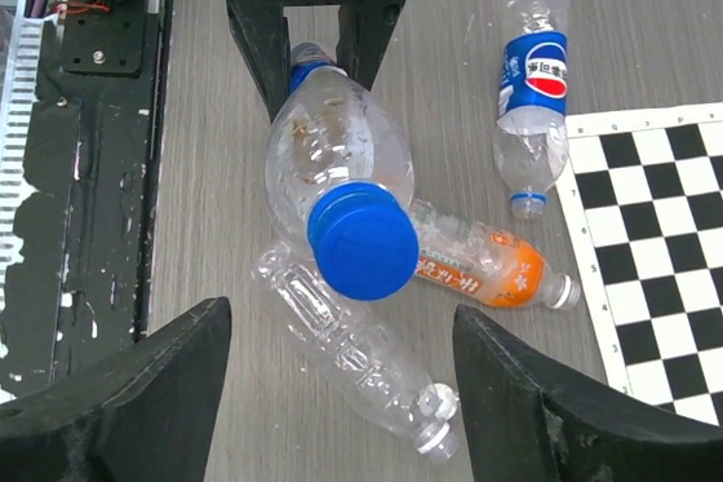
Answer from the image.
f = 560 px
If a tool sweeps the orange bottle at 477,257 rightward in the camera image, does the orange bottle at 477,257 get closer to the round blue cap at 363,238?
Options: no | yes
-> no
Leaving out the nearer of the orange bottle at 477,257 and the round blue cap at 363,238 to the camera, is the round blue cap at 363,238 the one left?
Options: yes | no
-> no
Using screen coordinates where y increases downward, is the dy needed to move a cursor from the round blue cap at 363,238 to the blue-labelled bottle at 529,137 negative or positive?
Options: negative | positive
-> negative
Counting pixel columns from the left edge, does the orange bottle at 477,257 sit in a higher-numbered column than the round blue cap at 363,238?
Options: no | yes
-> yes
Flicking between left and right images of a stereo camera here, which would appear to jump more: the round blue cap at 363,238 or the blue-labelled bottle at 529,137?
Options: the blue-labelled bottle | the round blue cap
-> the round blue cap
